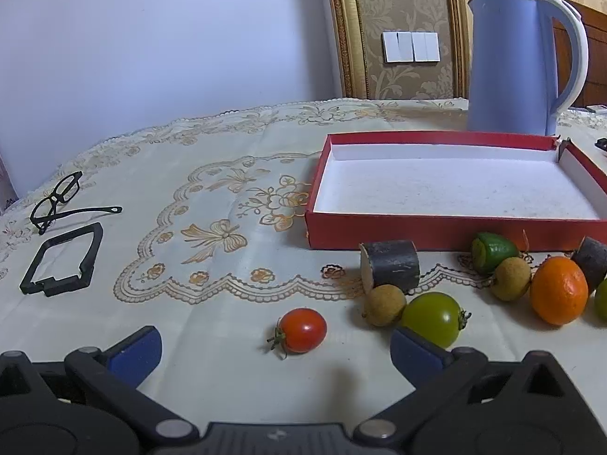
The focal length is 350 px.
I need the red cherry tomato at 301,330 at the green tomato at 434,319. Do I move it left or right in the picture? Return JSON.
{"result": "right"}
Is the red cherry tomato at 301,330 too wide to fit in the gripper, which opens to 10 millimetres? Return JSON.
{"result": true}
